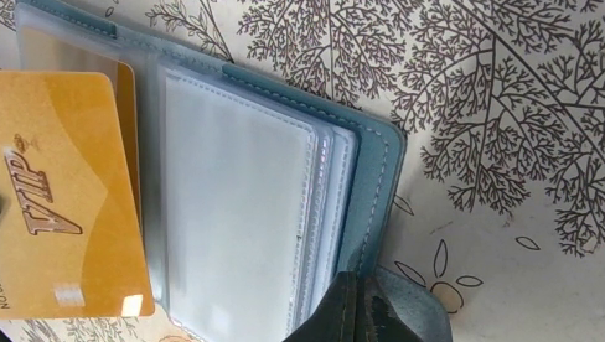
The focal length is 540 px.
| lens-to-spot at pixel (182, 134) distance (centimetres) | 16.6 |
| 3D distance between the spot at pixel (330, 338) and the spot at pixel (562, 149) (centimetres) | 6.3 |
| camera proximity the spot at pixel (330, 338) vs the spot at pixel (161, 161) | spot at pixel (330, 338) |
| the spot at pixel (562, 149) distance to camera (centimetres) | 10.9 |
| camera range to the spot at pixel (127, 134) (centimetres) | 17.6 |
| the spot at pixel (174, 117) camera depth (centimetres) | 16.5 |
